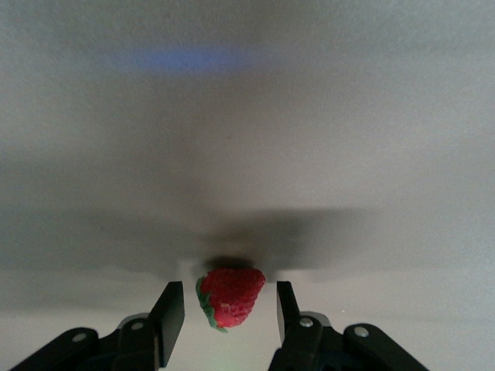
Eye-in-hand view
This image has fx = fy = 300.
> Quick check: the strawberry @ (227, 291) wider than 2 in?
No.
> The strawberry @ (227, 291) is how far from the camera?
That's 0.145 m.
